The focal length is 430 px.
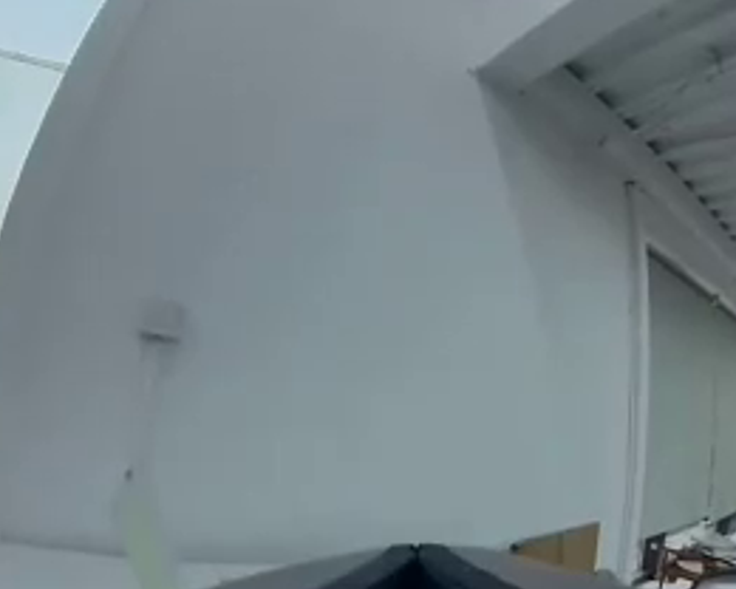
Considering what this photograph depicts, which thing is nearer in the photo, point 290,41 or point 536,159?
point 290,41

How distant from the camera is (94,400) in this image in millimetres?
788

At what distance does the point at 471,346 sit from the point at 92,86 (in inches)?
47.97

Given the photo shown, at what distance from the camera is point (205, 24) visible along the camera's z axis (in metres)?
1.05

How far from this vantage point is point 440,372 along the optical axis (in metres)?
1.20

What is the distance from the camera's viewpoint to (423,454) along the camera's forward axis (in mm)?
1118

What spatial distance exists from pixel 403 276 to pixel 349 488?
1.943ft

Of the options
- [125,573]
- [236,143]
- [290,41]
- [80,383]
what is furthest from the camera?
[290,41]

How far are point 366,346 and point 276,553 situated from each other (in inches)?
21.88

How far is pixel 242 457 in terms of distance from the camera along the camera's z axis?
0.90 m

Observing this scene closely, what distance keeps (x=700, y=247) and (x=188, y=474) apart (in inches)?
128.61

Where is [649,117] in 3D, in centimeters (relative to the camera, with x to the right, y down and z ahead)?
(141.8, -95.4, 185.9)

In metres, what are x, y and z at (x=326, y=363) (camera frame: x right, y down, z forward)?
(-0.103, 0.170, 1.041)

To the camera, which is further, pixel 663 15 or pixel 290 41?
pixel 663 15

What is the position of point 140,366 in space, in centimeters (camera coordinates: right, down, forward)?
(-48.2, 14.3, 84.6)

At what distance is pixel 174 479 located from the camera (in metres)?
0.82

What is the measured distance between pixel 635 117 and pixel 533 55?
2.904 ft

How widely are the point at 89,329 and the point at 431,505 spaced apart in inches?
37.87

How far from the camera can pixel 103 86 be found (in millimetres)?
899

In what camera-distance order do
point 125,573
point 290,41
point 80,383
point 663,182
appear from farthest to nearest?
point 663,182, point 290,41, point 80,383, point 125,573

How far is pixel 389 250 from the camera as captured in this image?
119.2 centimetres

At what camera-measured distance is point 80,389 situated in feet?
2.56

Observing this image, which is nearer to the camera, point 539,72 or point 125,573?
point 125,573
